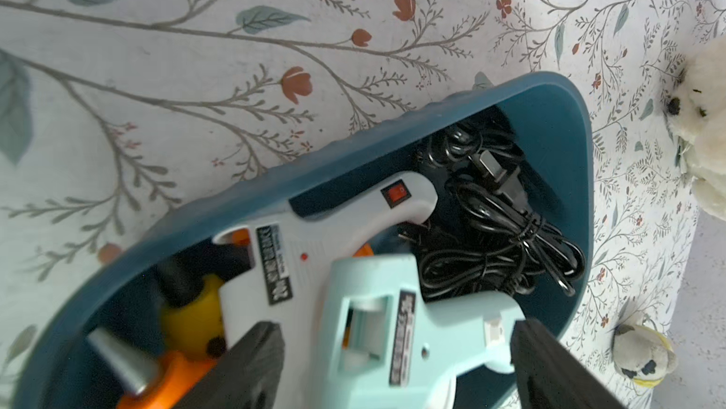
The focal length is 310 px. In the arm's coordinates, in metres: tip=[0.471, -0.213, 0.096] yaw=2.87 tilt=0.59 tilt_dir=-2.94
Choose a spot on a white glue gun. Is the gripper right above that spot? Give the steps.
White glue gun: pixel (278, 294)
Going straight down, the gripper lands at: (385, 311)
Offset right in the picture ~ -0.029 m
Offset up in the picture ~ 0.000 m
Picture right, in the arm's axes = (cos(yaw), sin(yaw)) = (cos(2.87), sin(2.87)) = (-0.963, 0.268)
Picture up, in the arm's axes = (-sin(yaw), cos(yaw)) = (-0.268, -0.963)
Move = offset right * picture right + offset up * picture up = -0.029 * (-0.963, 0.268) + 0.000 * (-0.268, -0.963) = (0.028, -0.008) m
Goal = tip + move = (0.471, -0.213) + (0.028, -0.008) = (0.499, -0.221) m
Distance to move = sqrt(0.028**2 + (-0.008)**2) = 0.029 m
Lined up (within 0.02 m)? 0.029 >= 0.02, so no
